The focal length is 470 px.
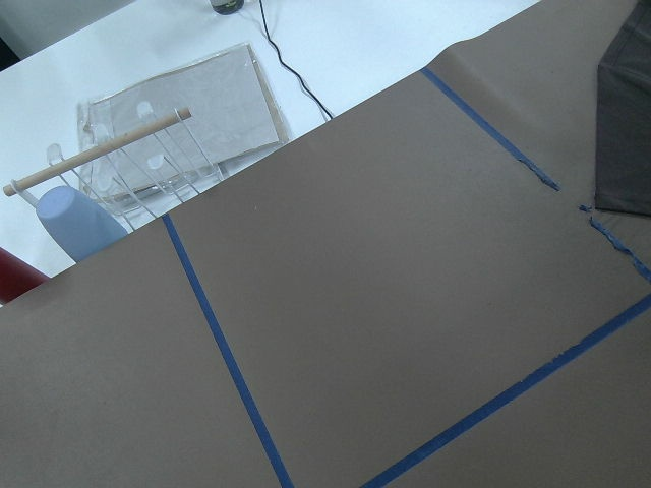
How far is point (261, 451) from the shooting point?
1.493ft

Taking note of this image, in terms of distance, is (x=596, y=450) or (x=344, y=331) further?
(x=344, y=331)

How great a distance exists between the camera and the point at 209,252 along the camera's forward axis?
22.71 inches

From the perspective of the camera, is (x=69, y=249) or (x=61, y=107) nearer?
(x=69, y=249)

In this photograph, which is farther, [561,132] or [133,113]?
[133,113]

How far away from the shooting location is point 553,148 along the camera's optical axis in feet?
1.821

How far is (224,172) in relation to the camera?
0.752 m

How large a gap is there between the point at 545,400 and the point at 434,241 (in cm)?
19.2

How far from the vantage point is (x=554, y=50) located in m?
0.628

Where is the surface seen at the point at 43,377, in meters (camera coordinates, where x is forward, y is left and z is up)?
(0.539, 0.323, -0.150)

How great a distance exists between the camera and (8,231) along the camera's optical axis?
790mm

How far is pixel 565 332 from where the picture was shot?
45.6 centimetres

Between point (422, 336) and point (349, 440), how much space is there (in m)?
0.124

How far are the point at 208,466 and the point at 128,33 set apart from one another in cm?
91.6

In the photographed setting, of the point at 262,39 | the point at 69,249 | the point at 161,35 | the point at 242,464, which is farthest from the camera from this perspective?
the point at 161,35

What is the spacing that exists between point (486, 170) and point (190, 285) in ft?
1.231

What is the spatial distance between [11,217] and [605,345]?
2.916 ft

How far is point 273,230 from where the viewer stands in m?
0.575

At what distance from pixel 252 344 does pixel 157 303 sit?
13.4cm

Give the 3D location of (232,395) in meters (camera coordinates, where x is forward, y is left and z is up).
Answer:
(0.488, 0.096, -0.154)

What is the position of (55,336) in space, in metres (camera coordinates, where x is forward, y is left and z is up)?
(0.562, 0.322, -0.106)

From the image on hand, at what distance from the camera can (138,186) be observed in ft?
2.400

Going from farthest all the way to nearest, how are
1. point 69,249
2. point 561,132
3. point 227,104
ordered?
point 227,104
point 69,249
point 561,132
